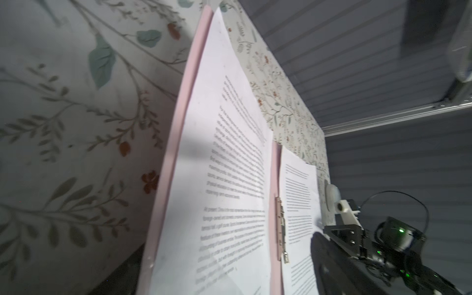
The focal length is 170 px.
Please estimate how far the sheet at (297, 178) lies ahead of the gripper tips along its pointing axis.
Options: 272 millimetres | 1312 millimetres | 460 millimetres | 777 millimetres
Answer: 272 millimetres
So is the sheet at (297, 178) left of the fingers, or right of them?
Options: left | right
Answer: right
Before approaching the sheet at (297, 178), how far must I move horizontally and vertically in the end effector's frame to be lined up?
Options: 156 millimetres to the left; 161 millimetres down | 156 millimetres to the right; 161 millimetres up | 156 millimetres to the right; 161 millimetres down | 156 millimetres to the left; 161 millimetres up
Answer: 156 millimetres to the right; 161 millimetres down
